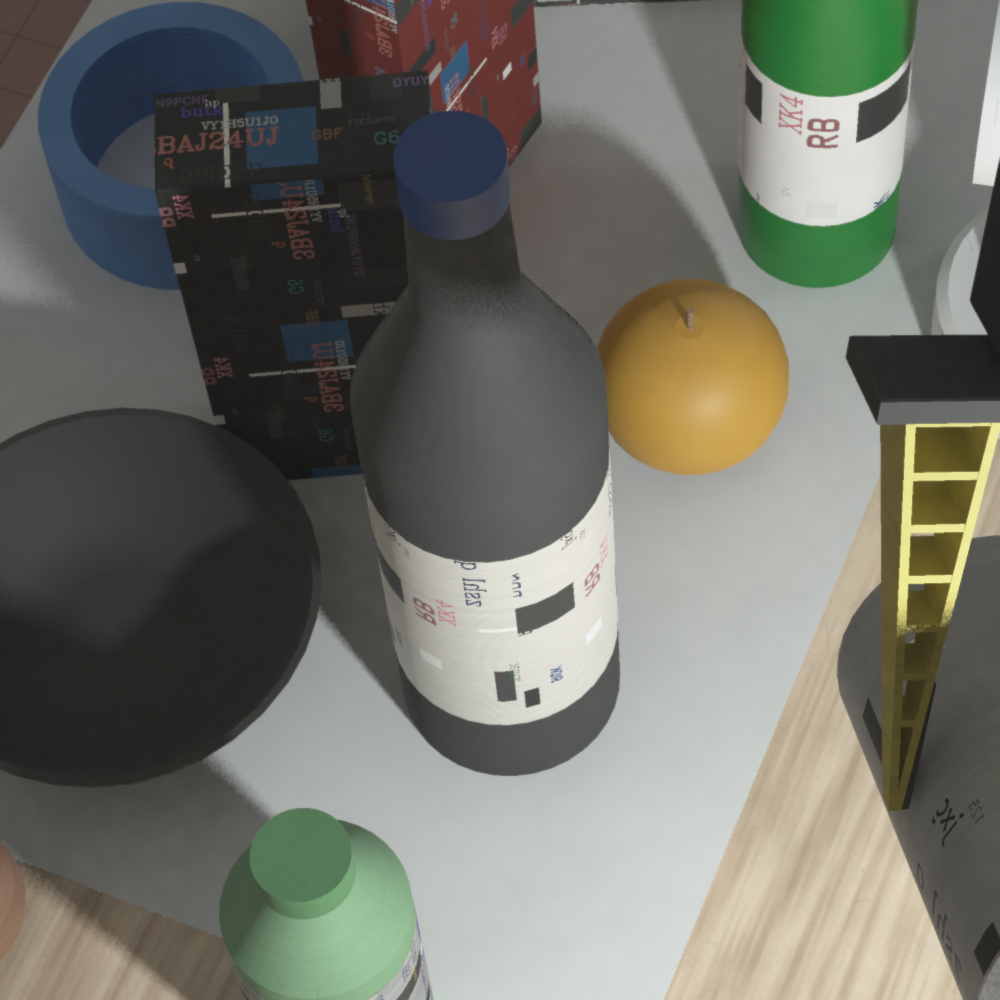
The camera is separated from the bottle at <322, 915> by 0.881 m.
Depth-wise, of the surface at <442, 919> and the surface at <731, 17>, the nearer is the surface at <442, 919>.
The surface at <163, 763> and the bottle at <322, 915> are 0.149 m apart.
